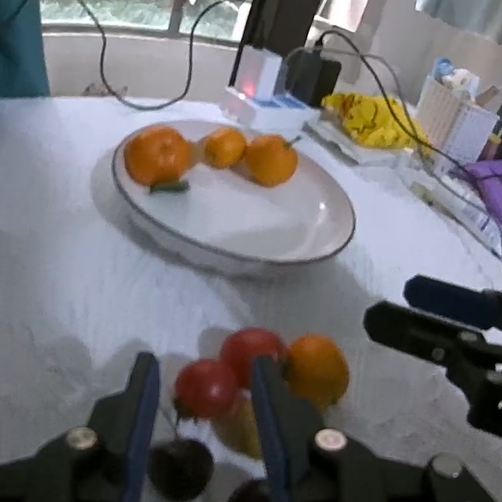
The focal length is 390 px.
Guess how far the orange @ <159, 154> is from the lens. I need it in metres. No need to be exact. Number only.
0.26
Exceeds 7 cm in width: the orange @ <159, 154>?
No
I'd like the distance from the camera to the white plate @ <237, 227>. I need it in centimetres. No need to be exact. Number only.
27
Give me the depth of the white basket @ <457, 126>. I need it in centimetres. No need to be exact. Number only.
43
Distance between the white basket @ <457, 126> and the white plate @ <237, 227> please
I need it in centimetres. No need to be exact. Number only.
40
